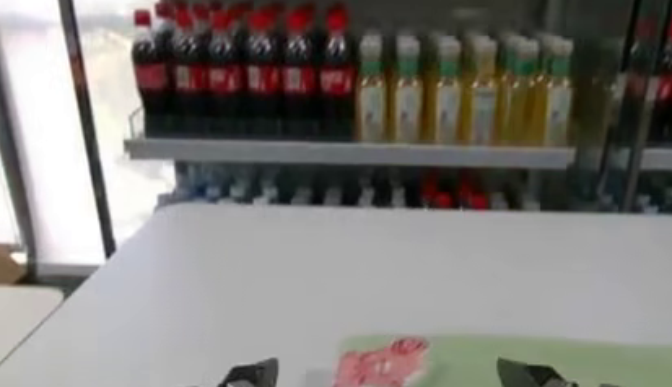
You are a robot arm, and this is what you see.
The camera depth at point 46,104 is 176.7 centimetres.
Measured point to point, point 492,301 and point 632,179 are 70.2 centimetres apart.
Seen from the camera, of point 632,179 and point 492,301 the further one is point 632,179.
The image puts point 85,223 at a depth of 192.0 centimetres.
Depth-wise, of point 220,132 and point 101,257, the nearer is point 220,132.
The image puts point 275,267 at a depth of 43.7 centimetres.
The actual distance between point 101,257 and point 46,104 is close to 55.5 centimetres.
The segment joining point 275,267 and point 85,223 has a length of 170.1 centimetres.
